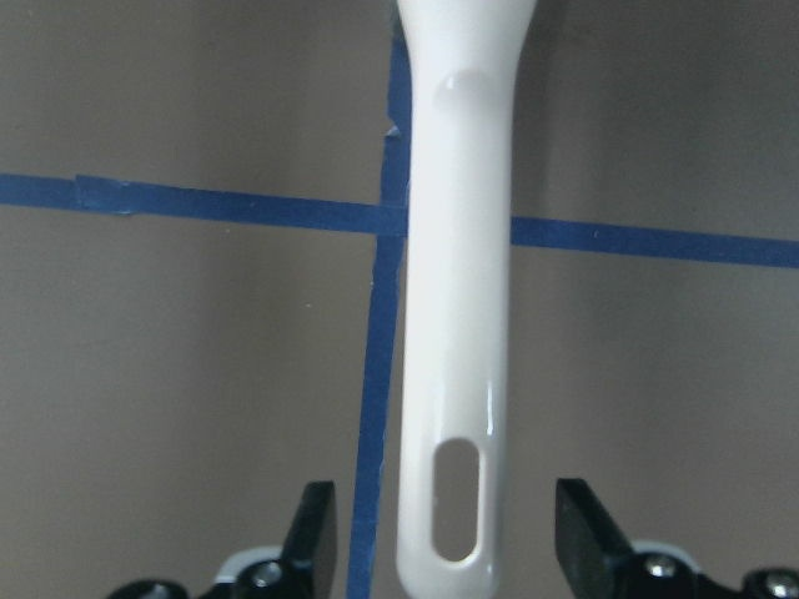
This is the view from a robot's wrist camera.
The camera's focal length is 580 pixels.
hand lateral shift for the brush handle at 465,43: 2 millimetres right
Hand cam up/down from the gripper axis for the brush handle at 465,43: Up
